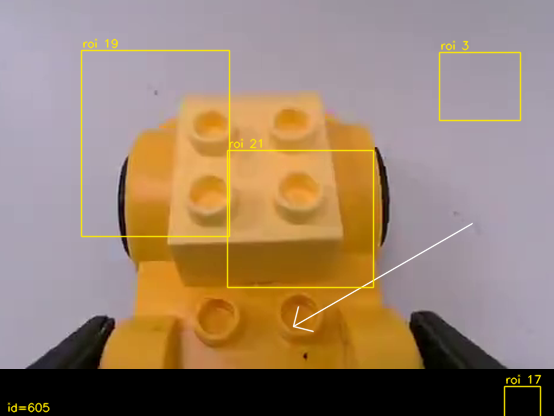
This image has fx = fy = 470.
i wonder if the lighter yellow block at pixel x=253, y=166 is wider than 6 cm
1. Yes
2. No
2
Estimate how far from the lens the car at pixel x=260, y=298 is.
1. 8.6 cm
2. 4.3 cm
1
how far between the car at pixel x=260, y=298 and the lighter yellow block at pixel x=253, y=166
2.4 cm
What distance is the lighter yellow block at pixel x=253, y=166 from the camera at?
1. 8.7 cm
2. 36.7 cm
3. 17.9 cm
1
